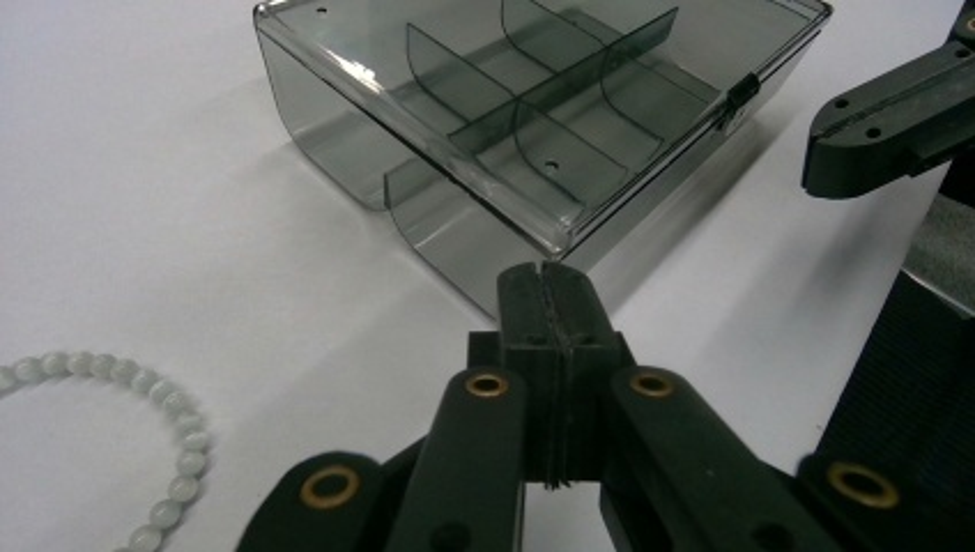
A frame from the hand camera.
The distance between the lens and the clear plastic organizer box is 7.3 in.
